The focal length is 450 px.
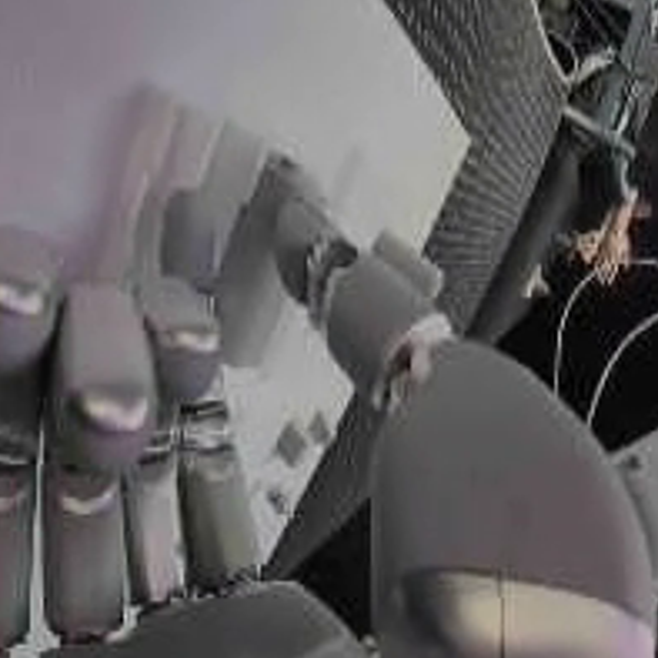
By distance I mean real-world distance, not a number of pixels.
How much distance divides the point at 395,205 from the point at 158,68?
0.637 feet

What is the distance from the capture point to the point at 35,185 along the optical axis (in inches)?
3.96

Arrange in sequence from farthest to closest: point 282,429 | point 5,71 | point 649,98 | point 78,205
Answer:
point 649,98 > point 282,429 > point 78,205 > point 5,71

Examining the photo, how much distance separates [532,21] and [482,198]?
0.154 meters

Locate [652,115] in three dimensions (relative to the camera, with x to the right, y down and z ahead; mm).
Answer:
(897, -457, 1020)

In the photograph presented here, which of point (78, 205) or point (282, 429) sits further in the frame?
point (282, 429)

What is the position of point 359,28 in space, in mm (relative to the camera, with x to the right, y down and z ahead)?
(15, -104, 180)

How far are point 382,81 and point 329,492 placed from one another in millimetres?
396

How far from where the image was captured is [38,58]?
86 mm

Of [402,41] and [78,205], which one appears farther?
[402,41]

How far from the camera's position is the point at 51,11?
83 mm

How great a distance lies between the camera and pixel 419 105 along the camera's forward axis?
25.5 centimetres

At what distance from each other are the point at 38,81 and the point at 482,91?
33.3cm

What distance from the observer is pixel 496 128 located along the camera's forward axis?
402mm

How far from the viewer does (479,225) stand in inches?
19.41

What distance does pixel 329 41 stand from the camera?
0.169 metres

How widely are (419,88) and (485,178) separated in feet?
0.721

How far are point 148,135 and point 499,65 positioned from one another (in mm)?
322

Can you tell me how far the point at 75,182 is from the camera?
110 millimetres

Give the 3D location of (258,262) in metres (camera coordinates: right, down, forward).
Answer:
(-0.024, -0.019, 0.153)

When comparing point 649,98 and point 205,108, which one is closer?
point 205,108

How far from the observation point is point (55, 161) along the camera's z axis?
4.03 inches

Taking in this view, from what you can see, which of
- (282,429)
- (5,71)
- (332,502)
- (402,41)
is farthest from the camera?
(332,502)
